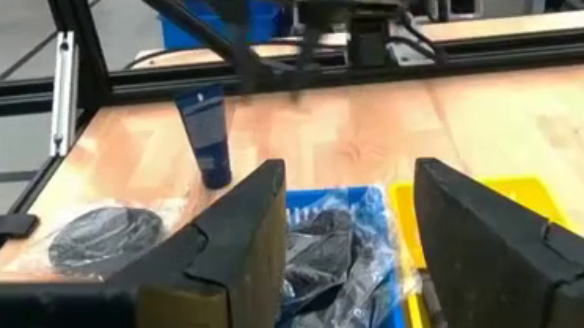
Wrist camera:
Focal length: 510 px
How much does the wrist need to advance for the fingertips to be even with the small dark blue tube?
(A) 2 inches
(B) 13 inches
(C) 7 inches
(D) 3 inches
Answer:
(B)
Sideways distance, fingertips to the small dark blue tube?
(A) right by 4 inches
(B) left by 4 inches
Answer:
(B)
